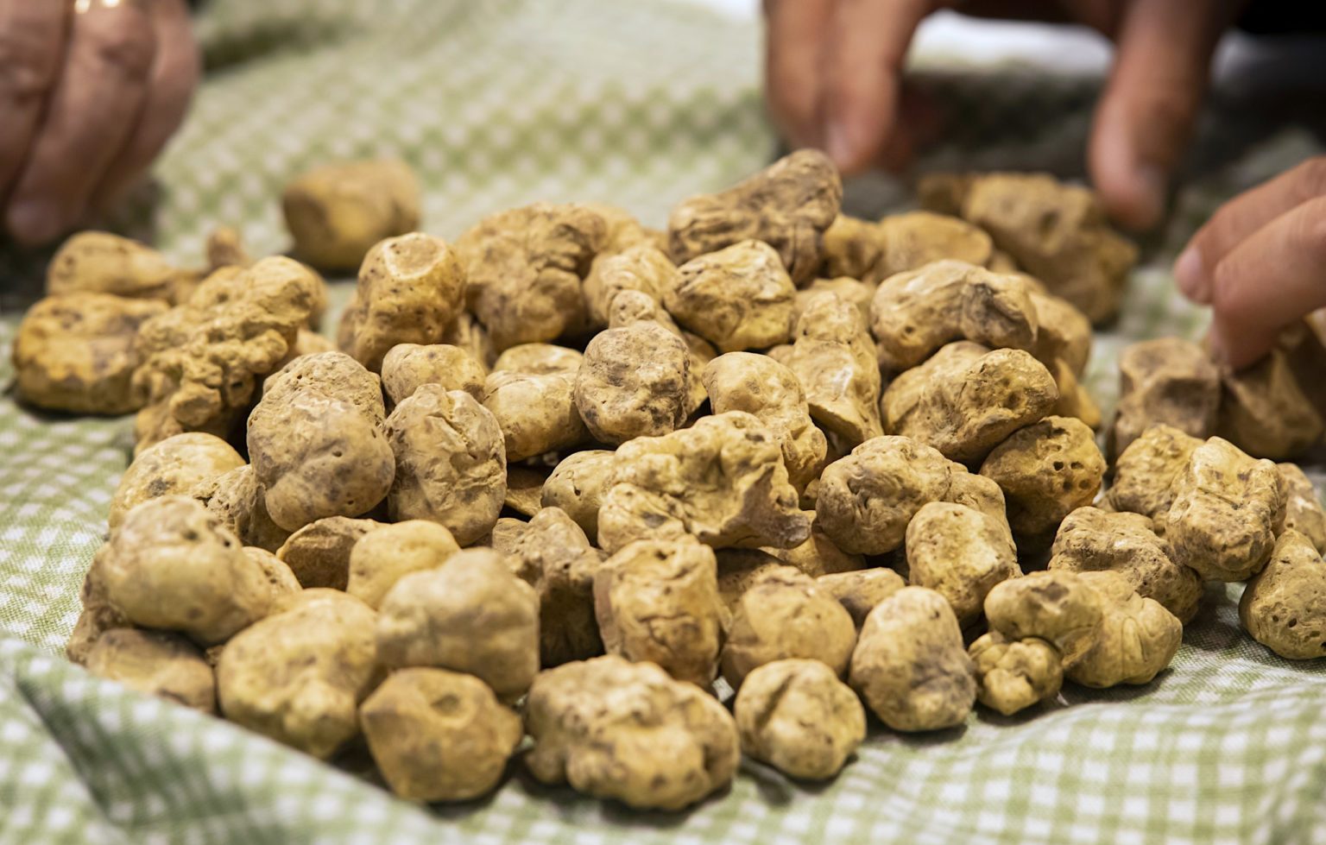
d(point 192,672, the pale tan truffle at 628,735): 9cm
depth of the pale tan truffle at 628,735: 38cm
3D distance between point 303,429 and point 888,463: 13cm
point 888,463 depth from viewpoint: 44cm
